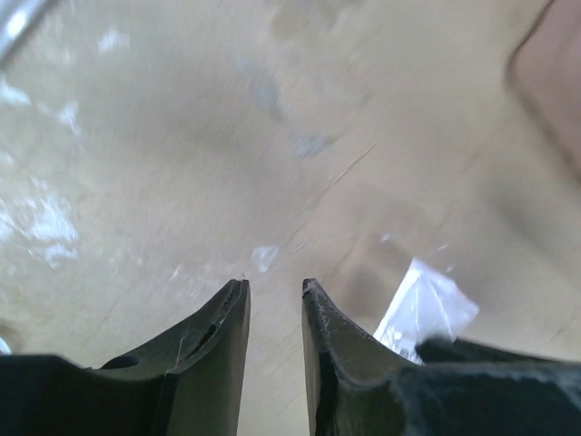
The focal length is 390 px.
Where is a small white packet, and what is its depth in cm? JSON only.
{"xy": [429, 312], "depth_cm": 20.8}
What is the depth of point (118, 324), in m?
0.212
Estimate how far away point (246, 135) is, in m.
0.206
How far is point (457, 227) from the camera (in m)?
0.287
